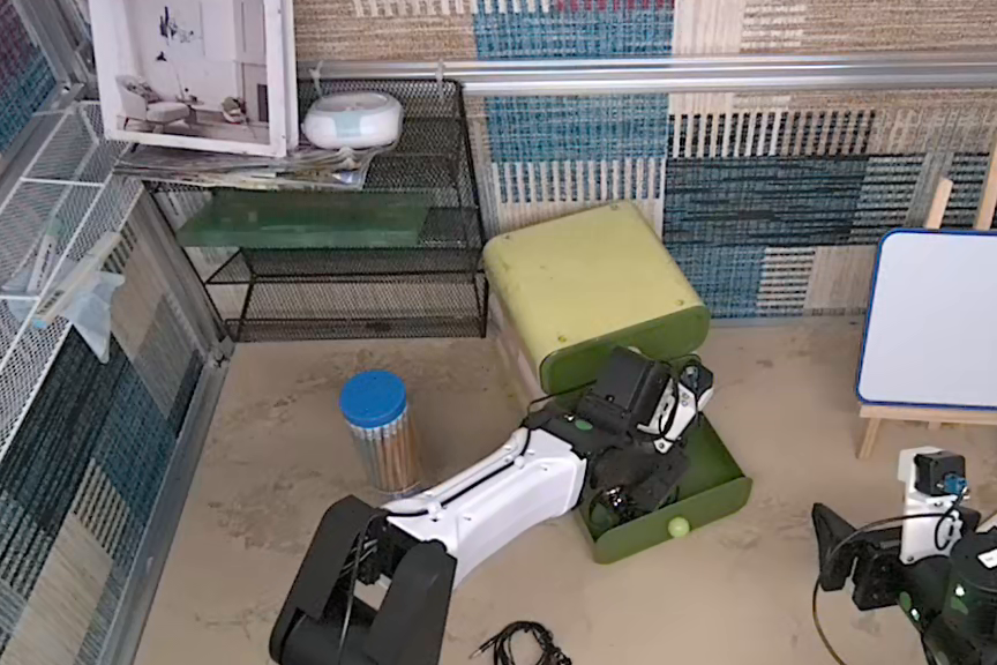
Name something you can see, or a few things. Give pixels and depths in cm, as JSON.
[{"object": "Inedia magazine", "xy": [185, 73], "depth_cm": 82.3}, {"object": "blue framed whiteboard", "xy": [953, 319], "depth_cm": 98.0}, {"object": "black wire shelf rack", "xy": [379, 258], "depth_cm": 117.1}, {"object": "white oval device", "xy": [342, 119], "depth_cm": 88.2}]
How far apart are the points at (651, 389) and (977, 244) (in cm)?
42.3
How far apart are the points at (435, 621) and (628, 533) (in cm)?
43.5
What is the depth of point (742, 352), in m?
1.210
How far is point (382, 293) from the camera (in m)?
1.212
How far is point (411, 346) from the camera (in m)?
1.219
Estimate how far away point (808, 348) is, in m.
1.208
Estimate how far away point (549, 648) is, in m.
0.917
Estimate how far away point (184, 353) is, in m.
1.204
